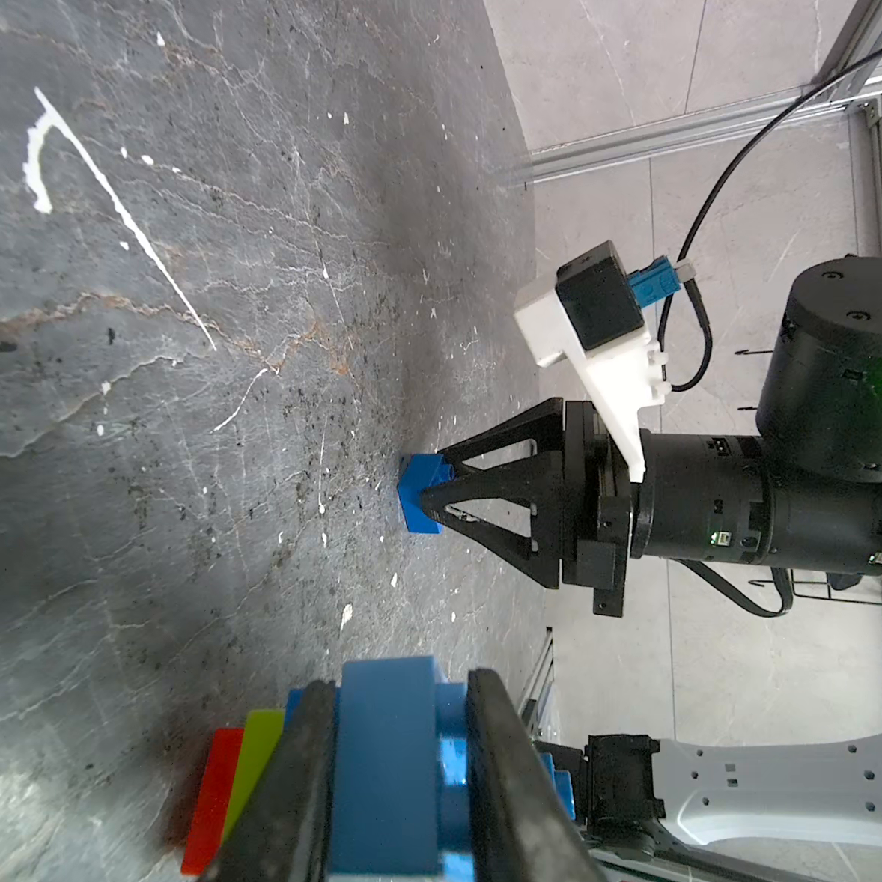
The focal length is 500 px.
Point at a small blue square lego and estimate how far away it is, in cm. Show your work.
Pixel: (420, 481)
Opposite edges: (413, 533), (432, 453)
Size in pixels = sqrt((432 - 413)^2 + (533 - 453)^2) = 82 px
Actual size: about 4.4 cm
Depth = focal length * actual size / size in pixels = 500 * 4.4 / 82 = 26.8 cm
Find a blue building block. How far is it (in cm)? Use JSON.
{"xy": [383, 790], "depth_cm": 8.2}
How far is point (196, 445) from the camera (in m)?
0.148
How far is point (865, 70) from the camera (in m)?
0.628
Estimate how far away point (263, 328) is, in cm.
17.7
